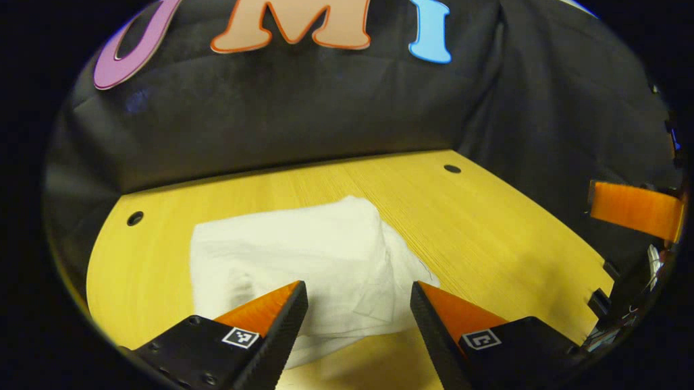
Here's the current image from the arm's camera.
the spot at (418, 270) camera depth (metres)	0.24
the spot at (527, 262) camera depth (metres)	0.25
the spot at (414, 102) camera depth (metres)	0.49
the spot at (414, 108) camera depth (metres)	0.50
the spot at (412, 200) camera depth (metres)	0.41
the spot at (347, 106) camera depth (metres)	0.45
